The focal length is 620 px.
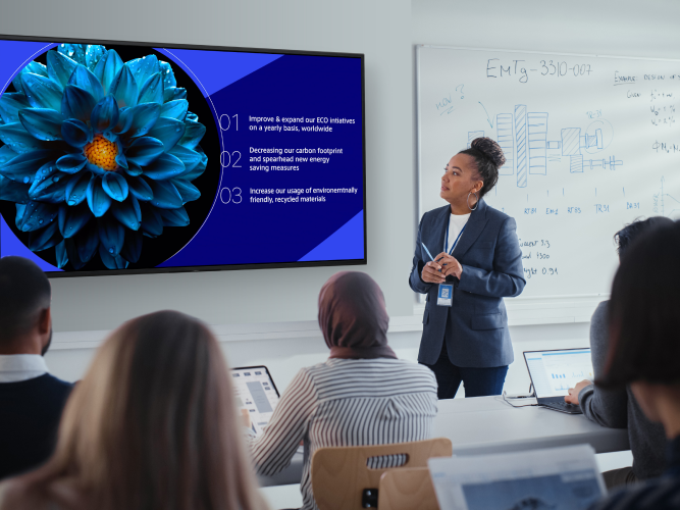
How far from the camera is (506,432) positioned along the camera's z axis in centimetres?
196

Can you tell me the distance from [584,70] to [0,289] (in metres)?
3.68

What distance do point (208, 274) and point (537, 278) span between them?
2.06m

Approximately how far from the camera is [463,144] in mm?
3724

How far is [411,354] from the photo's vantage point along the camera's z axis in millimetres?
3605

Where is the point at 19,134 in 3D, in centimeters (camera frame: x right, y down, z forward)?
(-141, -53, 273)

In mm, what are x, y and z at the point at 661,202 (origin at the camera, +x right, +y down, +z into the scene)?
(2155, -352, 4143)

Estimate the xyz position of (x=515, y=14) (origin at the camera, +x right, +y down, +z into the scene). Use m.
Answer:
(1.10, -1.50, 3.87)

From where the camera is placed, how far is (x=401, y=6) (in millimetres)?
3363

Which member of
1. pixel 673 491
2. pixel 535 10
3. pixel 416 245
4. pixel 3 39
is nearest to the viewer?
pixel 673 491

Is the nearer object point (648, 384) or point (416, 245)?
point (648, 384)

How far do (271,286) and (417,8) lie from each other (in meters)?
1.90

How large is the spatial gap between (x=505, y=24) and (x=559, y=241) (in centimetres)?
140

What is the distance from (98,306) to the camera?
299 cm

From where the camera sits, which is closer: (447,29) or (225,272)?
(225,272)

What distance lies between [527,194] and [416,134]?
83 centimetres

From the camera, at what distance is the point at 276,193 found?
10.3 feet

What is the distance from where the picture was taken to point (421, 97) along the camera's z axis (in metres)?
3.65

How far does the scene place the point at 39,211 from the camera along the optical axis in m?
2.78

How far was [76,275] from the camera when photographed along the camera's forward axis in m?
2.83

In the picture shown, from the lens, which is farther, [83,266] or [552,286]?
[552,286]

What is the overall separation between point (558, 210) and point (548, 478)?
312cm

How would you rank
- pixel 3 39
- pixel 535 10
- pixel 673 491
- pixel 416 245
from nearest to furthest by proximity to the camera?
pixel 673 491, pixel 3 39, pixel 416 245, pixel 535 10
